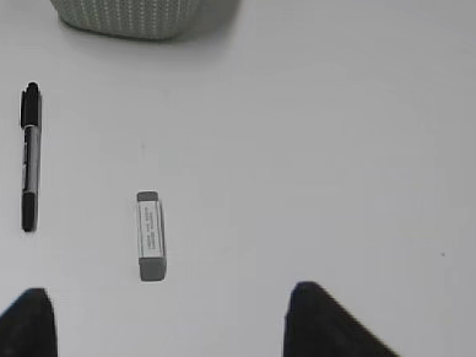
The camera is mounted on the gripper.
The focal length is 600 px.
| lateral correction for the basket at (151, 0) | left |
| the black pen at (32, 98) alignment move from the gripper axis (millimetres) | left: 104; down: 46 |
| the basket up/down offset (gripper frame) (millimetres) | up: 22 |
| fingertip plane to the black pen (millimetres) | 364 |
